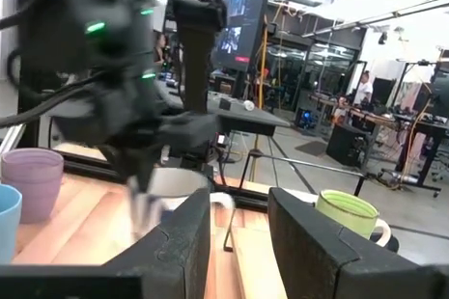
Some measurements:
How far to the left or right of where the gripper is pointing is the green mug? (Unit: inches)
6.9 in to the right.
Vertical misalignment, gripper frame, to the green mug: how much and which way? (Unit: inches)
7.2 in down.
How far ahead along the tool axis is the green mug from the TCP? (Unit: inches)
11.1 in.
